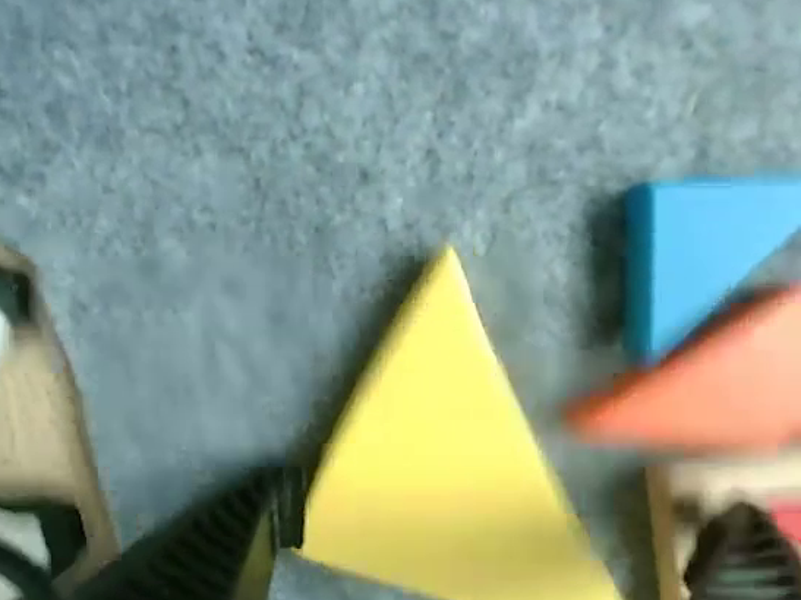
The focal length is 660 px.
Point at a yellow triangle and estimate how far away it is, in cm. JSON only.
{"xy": [438, 502], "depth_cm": 11.1}
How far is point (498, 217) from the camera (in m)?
0.101
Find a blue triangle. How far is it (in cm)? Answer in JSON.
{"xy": [702, 233], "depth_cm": 9.5}
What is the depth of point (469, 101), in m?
0.096
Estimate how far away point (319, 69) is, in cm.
9.4
